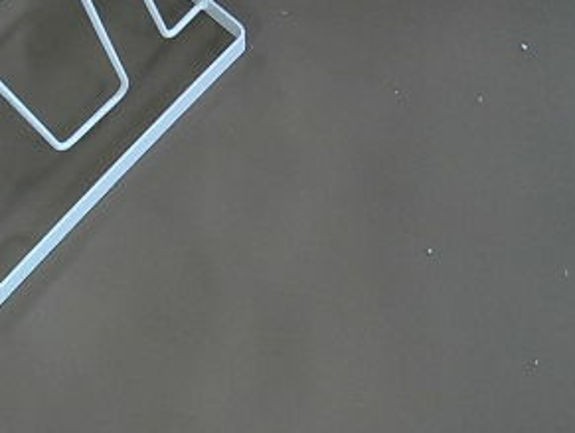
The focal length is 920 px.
| the point at [366, 163] depth value (inches) | 17 |
| the point at [22, 131] camera depth (inches) | 17 |
| viewer distance to the point at [536, 143] (inches) | 17 |
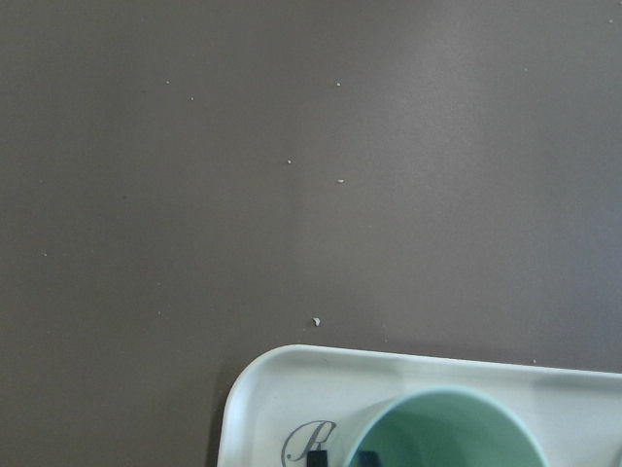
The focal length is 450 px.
| the point at [255, 347] depth value (inches) | 9 |
| the point at [511, 130] camera depth (inches) | 11 |
| viewer distance to the point at [93, 36] (inches) | 10 |
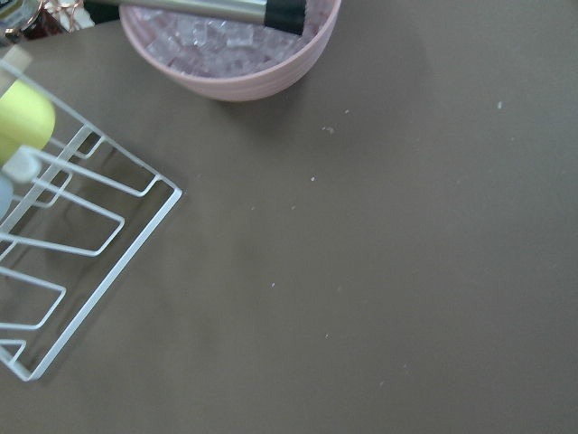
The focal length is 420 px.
| the point at [230, 391] depth value (inches) | 14 |
| the point at [88, 419] camera depth (inches) | 15 |
| viewer distance to the point at [413, 371] (inches) | 14 |
